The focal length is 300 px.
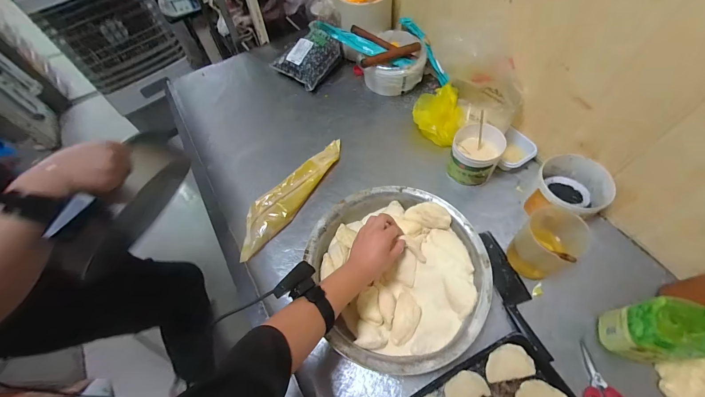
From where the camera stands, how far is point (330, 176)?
0.865 metres

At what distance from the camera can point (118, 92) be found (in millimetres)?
1658

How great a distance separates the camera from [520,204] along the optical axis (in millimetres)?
768

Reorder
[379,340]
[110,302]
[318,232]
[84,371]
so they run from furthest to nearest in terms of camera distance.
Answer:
1. [84,371]
2. [110,302]
3. [318,232]
4. [379,340]

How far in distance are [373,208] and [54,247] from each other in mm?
552

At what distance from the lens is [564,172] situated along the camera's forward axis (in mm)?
741

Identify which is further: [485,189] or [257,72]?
[257,72]

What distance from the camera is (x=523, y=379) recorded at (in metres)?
0.573

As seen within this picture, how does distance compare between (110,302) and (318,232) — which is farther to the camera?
(110,302)

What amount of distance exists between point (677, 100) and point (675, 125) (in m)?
0.048

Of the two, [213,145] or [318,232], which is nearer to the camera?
[318,232]

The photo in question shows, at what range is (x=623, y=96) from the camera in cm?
58.5

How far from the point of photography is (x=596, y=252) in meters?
0.694

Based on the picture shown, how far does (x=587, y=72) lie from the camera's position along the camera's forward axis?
0.621m

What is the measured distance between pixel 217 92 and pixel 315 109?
1.284ft

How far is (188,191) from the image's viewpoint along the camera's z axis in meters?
1.744

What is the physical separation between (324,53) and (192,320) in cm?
108.8

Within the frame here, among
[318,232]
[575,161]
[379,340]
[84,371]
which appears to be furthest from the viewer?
[84,371]

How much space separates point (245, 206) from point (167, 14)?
64.01 inches

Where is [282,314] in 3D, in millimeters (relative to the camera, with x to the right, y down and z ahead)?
(-102, 167, 436)

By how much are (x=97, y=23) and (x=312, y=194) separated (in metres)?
1.523

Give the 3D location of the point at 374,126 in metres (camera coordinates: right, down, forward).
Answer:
(0.069, -0.232, 0.971)

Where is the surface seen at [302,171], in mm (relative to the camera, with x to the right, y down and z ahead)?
(-140, -75, 846)
